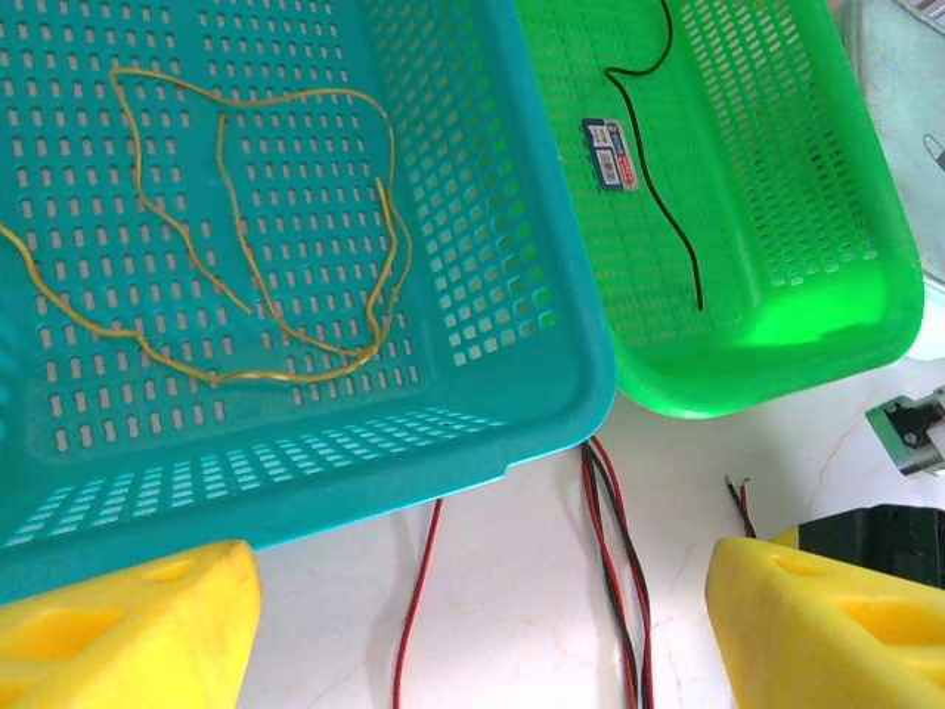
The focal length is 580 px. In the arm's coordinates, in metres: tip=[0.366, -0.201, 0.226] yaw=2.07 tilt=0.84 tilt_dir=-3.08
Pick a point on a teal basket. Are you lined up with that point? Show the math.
Teal basket: at (296, 488)
Going straight down, the gripper lands at: (298, 545)
Offset right in the image ≈ -0.016 m
Offset up in the image ≈ 0.019 m
Image right, in the arm's axes = (cos(yaw), sin(yaw)) = (cos(2.07), sin(2.07)) = (-0.479, 0.878)
Image up, in the arm's axes = (-sin(yaw), cos(yaw)) = (-0.878, -0.479)
Move = offset right × image right + offset up × image up = -0.016 × (-0.479, 0.878) + 0.019 × (-0.878, -0.479) = (-0.009, -0.023) m
New position = tip + move = (0.366, -0.201) + (-0.009, -0.023) = (0.357, -0.224) m
Length of the move = √((-0.009)² + (-0.023)²) = 0.025 m
Lined up (within 0.02 m)? 0.025 ≥ 0.02, so no
